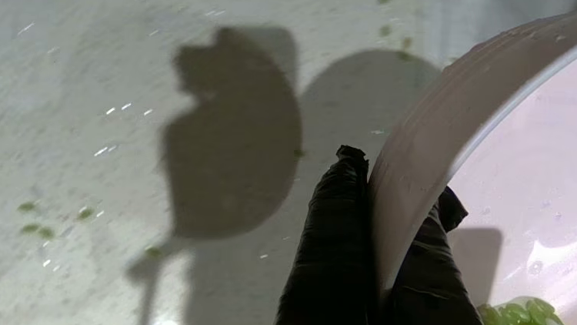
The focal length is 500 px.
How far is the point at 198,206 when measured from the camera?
324 mm

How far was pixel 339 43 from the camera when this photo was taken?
0.367 m

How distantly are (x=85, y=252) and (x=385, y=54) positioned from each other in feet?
0.802

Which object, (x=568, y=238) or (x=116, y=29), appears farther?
(x=116, y=29)

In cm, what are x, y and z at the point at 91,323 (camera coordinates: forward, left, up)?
(29.8, 11.7, -9.6)

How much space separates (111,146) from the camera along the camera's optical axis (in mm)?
320

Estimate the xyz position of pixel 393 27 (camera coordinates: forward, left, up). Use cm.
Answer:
(37.8, -7.9, 10.0)

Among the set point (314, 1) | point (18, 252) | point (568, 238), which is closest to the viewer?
point (568, 238)

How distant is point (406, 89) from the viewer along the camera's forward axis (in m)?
0.369

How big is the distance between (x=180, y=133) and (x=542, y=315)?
24.4cm

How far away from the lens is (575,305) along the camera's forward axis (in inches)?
6.35

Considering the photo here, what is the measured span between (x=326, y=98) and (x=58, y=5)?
0.589ft

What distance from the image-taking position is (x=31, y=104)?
12.38 inches

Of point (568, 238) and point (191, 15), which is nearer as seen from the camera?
point (568, 238)

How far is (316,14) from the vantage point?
368mm

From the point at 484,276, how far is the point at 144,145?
0.230 meters

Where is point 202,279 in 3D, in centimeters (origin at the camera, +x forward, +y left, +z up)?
(31.6, 5.4, -7.4)

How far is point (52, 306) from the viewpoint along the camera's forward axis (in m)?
0.295

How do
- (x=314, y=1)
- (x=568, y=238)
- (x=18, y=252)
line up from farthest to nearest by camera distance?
(x=314, y=1)
(x=18, y=252)
(x=568, y=238)

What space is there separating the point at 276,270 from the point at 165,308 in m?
0.073

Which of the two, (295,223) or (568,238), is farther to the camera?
(295,223)

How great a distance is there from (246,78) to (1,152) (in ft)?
0.508

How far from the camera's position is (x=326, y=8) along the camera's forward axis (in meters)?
0.371
